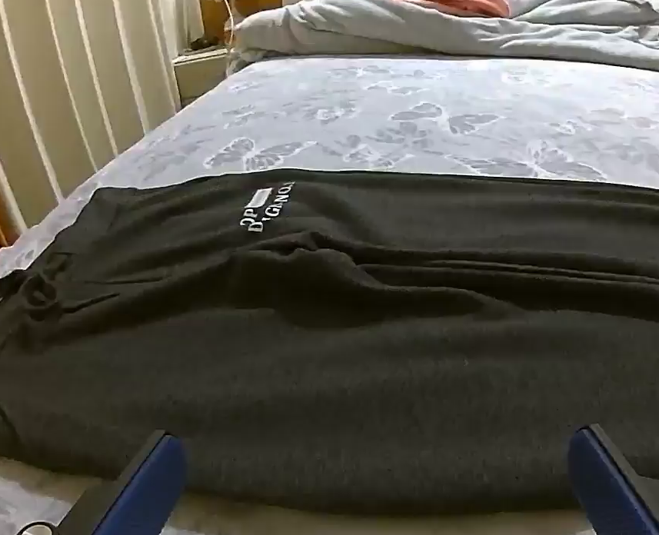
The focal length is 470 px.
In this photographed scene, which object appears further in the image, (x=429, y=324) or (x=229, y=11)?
(x=229, y=11)

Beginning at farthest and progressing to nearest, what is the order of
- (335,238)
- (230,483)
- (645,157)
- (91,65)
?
1. (91,65)
2. (645,157)
3. (335,238)
4. (230,483)

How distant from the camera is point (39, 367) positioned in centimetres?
26.4

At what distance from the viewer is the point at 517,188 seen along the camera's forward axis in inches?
15.56

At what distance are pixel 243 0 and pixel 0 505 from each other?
2.162m

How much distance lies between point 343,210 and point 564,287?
7.23 inches

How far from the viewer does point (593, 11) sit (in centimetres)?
106.7

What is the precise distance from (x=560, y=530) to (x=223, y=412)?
0.164m

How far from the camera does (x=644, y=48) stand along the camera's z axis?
3.093 ft

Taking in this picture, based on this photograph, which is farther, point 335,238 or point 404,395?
point 335,238

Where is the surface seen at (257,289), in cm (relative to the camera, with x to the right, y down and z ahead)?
(-4.5, 1.3, 29.6)

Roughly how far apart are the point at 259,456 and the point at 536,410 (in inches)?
5.10

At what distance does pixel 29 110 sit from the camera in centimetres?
107.9

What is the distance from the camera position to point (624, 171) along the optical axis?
42.1cm

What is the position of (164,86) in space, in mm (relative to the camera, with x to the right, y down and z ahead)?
(-661, -715, 1710)

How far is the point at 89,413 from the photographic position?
0.745 feet

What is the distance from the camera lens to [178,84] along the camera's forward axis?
181.8 centimetres

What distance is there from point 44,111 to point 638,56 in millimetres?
1586

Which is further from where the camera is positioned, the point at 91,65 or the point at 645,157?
the point at 91,65

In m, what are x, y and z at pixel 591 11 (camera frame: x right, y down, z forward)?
(0.719, -0.754, 1.068)

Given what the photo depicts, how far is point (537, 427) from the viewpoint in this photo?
192 mm

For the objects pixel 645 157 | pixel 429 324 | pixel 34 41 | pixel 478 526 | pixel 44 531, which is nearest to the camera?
pixel 44 531
